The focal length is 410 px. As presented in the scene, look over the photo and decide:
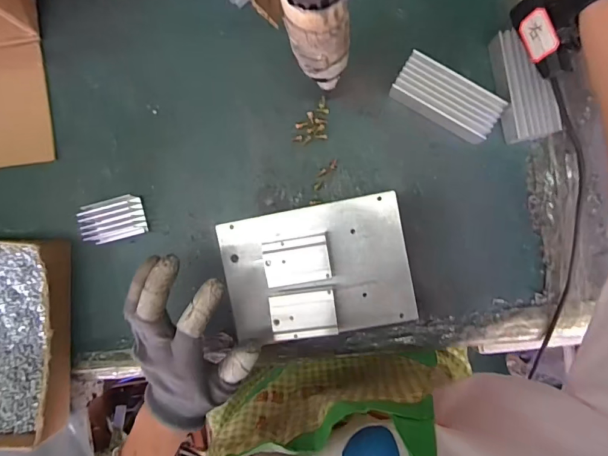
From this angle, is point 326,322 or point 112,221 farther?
point 112,221

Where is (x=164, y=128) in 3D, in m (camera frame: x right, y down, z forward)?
(-0.149, -0.106, 0.439)

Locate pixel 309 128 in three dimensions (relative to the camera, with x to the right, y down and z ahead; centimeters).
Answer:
(0.5, -10.2, 41.7)

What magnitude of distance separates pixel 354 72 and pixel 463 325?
0.280 m

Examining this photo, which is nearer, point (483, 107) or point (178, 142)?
point (483, 107)

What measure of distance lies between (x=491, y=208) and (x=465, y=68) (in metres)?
0.143

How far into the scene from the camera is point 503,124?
40.0 cm

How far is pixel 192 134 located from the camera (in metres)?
0.439

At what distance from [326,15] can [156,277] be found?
212 millimetres

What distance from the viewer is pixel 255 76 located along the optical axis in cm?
42.5

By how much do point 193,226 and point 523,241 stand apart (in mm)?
340

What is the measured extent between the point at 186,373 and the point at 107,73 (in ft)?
1.077

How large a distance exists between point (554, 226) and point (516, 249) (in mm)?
41

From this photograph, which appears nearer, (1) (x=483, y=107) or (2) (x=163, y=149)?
(1) (x=483, y=107)

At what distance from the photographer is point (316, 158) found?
421mm

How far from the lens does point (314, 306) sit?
346 millimetres

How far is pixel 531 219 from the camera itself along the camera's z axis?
0.407 meters

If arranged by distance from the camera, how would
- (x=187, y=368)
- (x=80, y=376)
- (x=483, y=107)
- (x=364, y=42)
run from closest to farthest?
(x=187, y=368) → (x=483, y=107) → (x=364, y=42) → (x=80, y=376)

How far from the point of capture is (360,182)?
0.422 meters

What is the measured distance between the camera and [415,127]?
41.3 centimetres

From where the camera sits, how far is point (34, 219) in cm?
46.7

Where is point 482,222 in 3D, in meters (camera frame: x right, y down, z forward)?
(0.181, -0.005, 0.415)

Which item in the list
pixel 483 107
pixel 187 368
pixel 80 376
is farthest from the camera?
pixel 80 376
